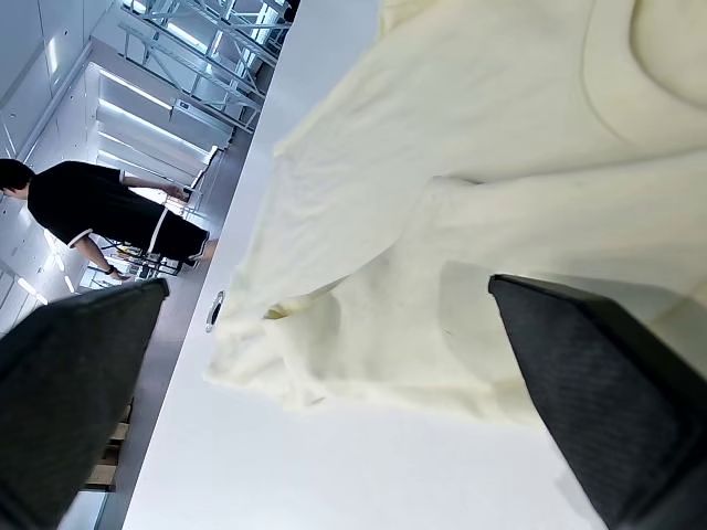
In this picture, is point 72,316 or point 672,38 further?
point 672,38

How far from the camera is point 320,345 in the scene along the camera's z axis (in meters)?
0.20

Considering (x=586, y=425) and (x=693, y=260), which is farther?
(x=693, y=260)

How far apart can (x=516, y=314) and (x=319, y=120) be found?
14.16 inches

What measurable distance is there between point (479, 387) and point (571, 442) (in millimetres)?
53

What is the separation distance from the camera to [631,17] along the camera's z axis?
0.398 ft

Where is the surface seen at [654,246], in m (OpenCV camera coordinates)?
(0.086, -0.009, 0.094)

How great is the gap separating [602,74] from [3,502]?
199 mm

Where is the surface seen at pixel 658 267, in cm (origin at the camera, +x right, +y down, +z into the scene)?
(8.5, -0.3, 9.2)

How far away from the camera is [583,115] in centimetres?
12.6

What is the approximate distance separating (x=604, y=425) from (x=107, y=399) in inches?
3.79

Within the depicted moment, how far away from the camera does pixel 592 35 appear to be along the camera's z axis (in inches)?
5.25

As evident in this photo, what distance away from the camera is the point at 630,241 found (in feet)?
0.33

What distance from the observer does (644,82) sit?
0.360ft

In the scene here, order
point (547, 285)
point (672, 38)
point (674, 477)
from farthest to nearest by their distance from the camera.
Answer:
point (672, 38) → point (547, 285) → point (674, 477)

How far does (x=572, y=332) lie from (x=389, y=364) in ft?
0.33

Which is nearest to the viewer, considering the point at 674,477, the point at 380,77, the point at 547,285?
the point at 674,477

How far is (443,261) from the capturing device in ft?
0.49

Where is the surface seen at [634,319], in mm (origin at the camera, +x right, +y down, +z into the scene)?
(51, 7, 60)

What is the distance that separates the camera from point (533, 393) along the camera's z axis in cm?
8.0

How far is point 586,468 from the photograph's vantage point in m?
0.06

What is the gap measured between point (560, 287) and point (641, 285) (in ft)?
0.13

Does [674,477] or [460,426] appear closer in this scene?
[674,477]
